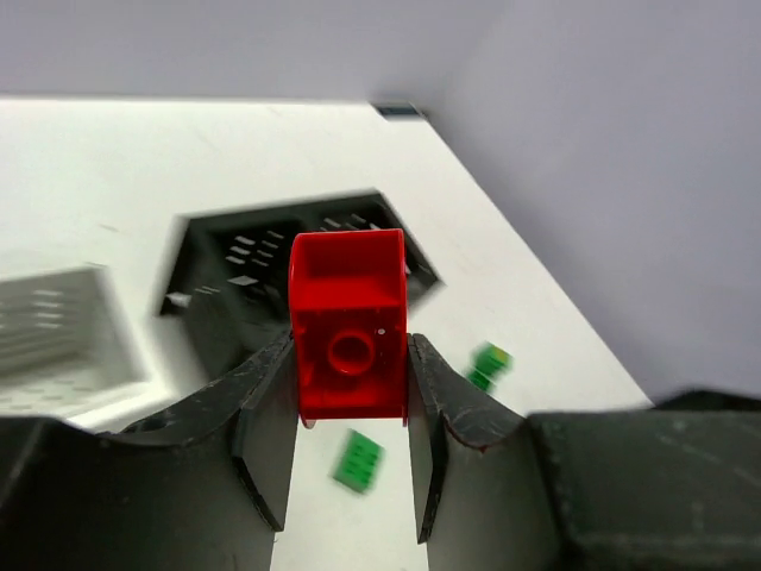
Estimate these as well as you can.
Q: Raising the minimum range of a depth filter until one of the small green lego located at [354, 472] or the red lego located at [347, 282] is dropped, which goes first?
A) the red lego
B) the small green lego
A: A
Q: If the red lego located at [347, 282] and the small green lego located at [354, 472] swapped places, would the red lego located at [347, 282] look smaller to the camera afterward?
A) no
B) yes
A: B
